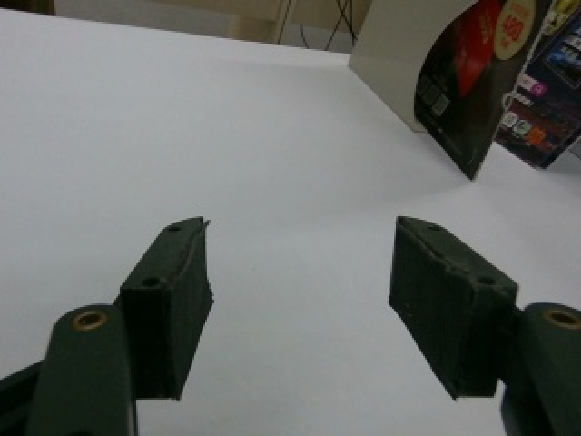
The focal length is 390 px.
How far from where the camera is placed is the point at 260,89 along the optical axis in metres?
0.345

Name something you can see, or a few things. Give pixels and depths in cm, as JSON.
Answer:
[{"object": "magazines", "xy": [485, 82], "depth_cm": 30.4}]

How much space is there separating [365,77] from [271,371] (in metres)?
0.355

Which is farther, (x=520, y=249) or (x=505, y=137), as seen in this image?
(x=505, y=137)

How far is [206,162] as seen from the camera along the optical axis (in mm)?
246

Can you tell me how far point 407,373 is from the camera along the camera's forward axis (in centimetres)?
18.0

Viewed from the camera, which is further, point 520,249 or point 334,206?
point 520,249

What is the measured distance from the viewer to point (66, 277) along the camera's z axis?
0.160m

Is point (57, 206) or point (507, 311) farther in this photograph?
point (57, 206)

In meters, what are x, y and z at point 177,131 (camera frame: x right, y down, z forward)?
(-0.077, -0.058, 0.261)

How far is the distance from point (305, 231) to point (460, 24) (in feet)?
0.746

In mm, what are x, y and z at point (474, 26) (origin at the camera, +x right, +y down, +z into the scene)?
(142, -148, 309)

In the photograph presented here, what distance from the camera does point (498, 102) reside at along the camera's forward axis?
29.5cm

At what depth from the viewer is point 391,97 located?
397 millimetres

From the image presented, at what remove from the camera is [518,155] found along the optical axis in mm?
401

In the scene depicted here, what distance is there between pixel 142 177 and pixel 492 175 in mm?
294

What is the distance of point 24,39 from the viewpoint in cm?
29.0

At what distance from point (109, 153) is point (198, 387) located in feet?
0.484
